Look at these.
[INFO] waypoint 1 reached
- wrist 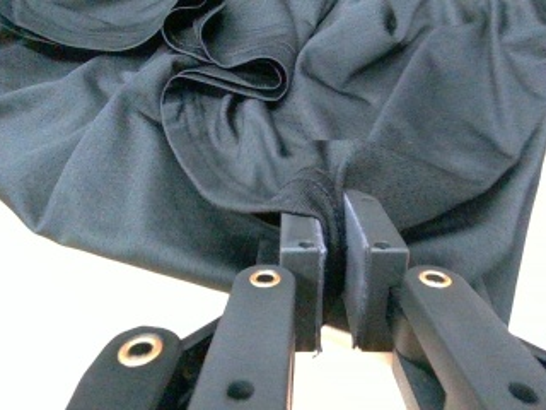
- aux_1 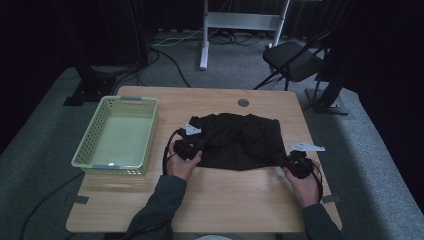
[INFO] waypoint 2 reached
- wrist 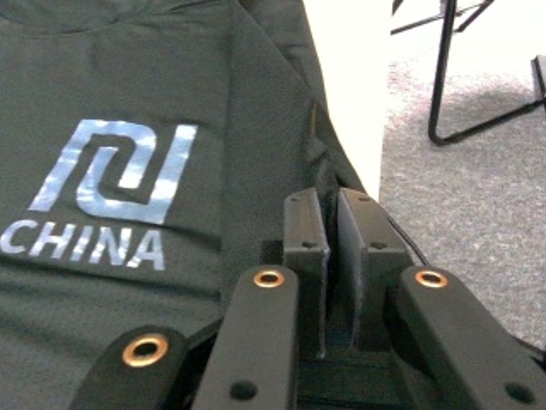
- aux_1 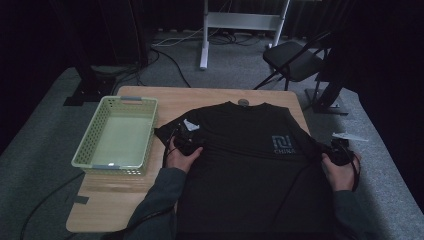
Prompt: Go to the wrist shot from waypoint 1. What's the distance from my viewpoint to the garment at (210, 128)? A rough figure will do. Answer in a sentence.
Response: It's about 17 centimeters away.

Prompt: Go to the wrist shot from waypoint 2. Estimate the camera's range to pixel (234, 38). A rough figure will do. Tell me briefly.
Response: Roughly 22 centimeters.

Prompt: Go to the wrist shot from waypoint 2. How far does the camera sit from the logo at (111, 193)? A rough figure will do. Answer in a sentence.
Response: I'd estimate 17 centimeters.

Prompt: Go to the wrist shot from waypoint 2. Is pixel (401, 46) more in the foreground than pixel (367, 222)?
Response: no

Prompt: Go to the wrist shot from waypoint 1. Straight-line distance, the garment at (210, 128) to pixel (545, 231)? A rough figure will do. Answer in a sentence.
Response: They're about 14 centimeters apart.

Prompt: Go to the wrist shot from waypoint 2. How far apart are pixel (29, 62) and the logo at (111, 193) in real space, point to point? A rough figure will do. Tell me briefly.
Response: Best guess: 13 centimeters.

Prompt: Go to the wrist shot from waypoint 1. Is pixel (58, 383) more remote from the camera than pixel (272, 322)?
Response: yes

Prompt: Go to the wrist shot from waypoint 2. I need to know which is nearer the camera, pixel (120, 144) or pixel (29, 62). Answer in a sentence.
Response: Pixel (120, 144) is the nearer one.

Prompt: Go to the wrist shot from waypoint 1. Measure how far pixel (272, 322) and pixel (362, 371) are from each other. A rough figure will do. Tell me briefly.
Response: Straight line: 7 centimeters.

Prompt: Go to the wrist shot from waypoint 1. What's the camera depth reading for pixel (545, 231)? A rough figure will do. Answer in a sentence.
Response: The depth is 13 centimeters.

